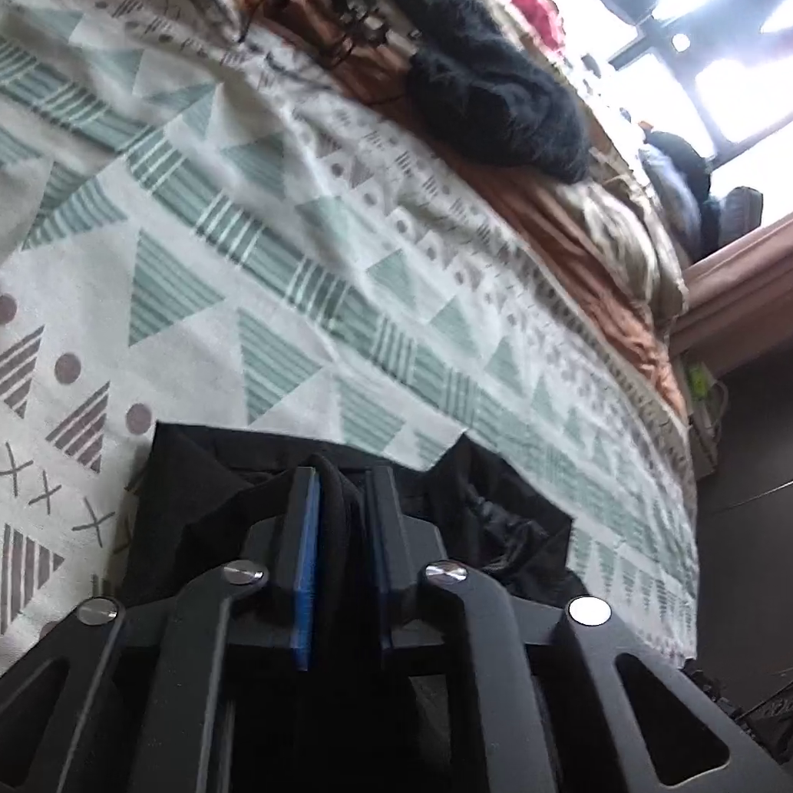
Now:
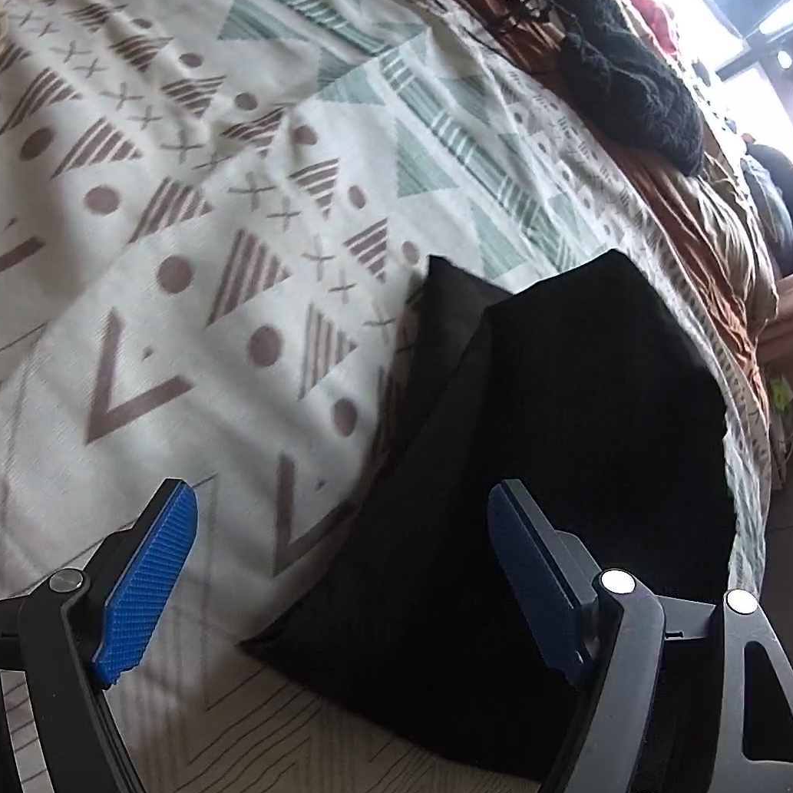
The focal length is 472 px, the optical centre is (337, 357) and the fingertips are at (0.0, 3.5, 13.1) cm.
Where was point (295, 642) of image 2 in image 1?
out of view
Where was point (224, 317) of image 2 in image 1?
out of view
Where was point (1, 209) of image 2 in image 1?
out of view
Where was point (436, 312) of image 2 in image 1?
[157, 498]
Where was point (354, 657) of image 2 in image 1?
out of view
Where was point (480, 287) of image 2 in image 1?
[220, 450]
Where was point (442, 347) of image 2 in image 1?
[160, 542]
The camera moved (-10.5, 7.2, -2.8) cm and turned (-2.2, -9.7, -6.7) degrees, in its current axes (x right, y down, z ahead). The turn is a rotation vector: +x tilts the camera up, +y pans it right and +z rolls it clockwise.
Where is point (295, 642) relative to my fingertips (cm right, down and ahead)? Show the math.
Match in image 1: out of view, so can't triangulate
Estimated depth ≈ 14.0 cm
Right of the camera ≈ -1.4 cm
Down from the camera ≈ 9.7 cm
Offset = (right, down, depth) − fingertips = (-1.4, 9.7, 14.0) − (0.0, 3.5, 13.1) = (-1.4, 6.2, 0.9) cm
Would closing now pinch that exact spot? no
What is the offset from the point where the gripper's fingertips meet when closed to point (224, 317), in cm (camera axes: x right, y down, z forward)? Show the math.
Match in image 1: out of view, so can't triangulate
Estimated depth ≈ 17.3 cm
Right of the camera = (x − centre x) × depth / focal length = (224 − 337) × 17.3 / 472 = -4.1 cm
Down from the camera = (y − centre y) × depth / focal length = (317 − 357) × 17.3 / 472 = -1.5 cm
Offset = (right, down, depth) − fingertips = (-4.1, -1.5, 17.3) − (0.0, 3.5, 13.1) = (-4.1, -5.0, 4.2) cm
Would closing now pinch that exact spot? no
